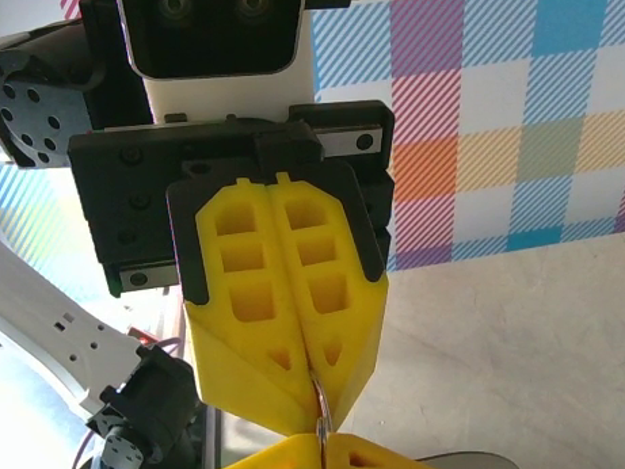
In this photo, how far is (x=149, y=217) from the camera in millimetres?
163

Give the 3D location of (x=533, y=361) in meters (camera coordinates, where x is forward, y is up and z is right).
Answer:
(0.581, -0.141, 0.246)

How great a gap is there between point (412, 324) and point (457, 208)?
0.677 feet

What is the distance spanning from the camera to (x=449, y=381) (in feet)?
1.878

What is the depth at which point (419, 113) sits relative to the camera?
0.678 metres

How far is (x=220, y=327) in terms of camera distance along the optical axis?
0.118m

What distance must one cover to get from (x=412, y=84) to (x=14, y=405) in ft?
2.003

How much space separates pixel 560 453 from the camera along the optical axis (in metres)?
0.487

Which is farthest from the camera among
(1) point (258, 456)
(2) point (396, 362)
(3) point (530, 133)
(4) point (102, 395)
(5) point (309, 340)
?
(3) point (530, 133)

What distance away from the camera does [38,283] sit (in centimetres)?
42.1

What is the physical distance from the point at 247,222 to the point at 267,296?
2.2 centimetres

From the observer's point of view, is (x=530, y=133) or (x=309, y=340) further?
(x=530, y=133)

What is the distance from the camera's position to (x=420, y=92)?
0.663m

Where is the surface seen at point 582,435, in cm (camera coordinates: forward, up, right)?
(50.0, -19.5, 26.1)

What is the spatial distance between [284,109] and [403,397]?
454 mm

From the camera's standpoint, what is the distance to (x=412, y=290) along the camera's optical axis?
703 millimetres

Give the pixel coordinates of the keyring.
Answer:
(323, 407)

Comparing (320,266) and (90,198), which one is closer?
(320,266)
